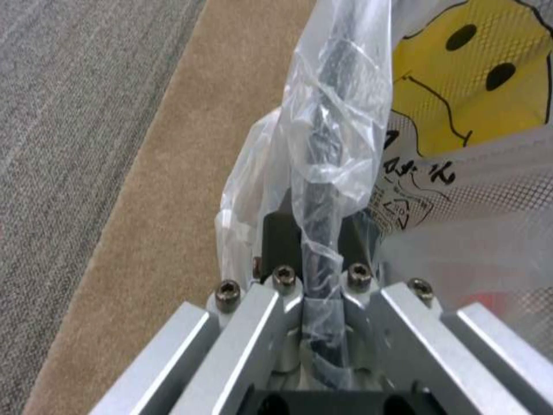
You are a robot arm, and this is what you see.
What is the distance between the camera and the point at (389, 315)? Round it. 8 cm
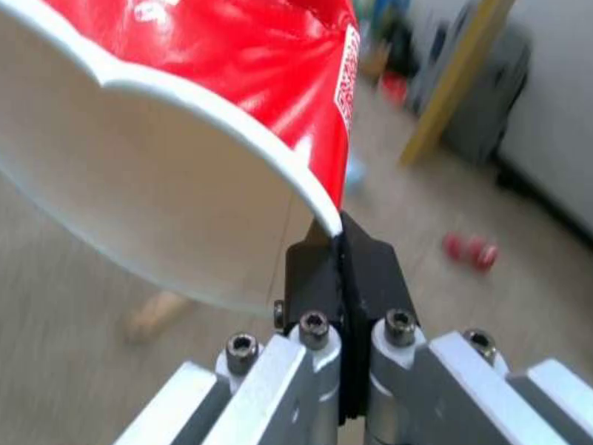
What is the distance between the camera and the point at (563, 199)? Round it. 132 cm
